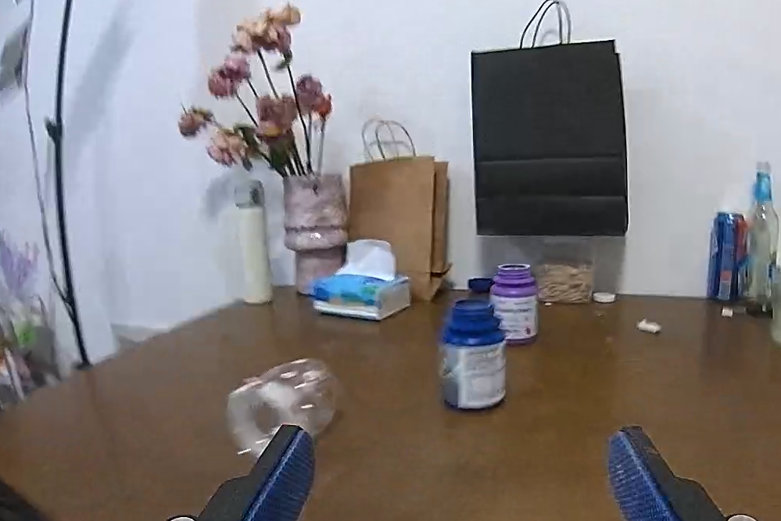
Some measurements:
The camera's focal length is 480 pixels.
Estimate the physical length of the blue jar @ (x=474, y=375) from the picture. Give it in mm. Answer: 103mm
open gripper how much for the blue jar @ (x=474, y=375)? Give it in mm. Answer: 58mm
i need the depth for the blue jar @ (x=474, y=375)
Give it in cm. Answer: 43.8cm
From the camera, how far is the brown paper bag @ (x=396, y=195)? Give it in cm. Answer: 88.1cm
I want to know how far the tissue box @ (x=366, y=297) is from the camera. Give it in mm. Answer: 743mm
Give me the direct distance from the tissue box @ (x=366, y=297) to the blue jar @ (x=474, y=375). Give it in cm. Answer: 35.3cm
